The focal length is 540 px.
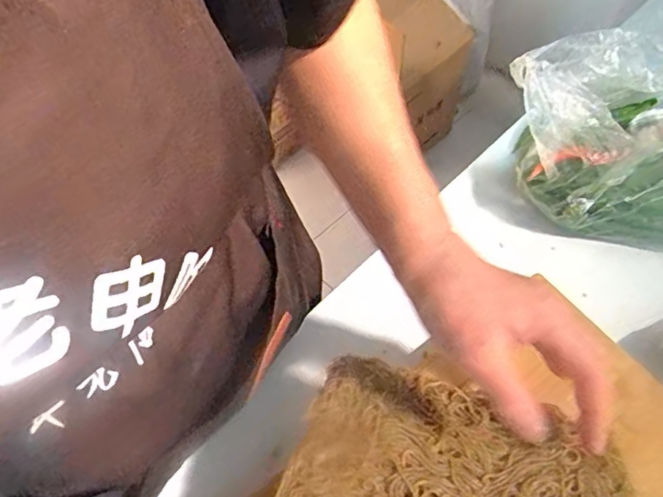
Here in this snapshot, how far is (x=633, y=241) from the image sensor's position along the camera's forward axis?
54.4 centimetres

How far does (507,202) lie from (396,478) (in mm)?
354

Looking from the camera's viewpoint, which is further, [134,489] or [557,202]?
[557,202]

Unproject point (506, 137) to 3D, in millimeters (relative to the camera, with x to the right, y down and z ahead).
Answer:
(192, -121, 577)

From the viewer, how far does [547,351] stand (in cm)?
30.7

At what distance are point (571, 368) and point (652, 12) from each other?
842 mm

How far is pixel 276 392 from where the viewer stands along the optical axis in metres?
0.464

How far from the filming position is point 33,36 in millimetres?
146

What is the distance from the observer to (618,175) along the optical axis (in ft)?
1.689

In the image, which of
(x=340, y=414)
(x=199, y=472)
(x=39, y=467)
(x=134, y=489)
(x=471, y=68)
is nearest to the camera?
(x=39, y=467)

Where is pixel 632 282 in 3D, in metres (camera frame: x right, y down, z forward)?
(0.362, 0.041, 0.623)

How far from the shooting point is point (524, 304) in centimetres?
29.9

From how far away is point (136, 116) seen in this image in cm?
17.5

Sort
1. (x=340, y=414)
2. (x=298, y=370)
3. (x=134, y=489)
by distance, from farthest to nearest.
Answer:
(x=298, y=370), (x=340, y=414), (x=134, y=489)

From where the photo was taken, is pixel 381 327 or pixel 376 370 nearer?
pixel 376 370

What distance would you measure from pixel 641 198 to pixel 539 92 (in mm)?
147

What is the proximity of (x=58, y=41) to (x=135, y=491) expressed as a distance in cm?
25.2

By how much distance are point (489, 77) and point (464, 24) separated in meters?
0.175

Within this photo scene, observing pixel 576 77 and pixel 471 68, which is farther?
pixel 471 68

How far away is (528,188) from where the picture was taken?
533mm

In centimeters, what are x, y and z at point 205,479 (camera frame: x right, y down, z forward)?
(-9.8, 18.2, 43.2)

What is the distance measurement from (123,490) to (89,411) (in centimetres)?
7.2

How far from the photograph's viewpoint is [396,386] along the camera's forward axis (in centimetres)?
36.5
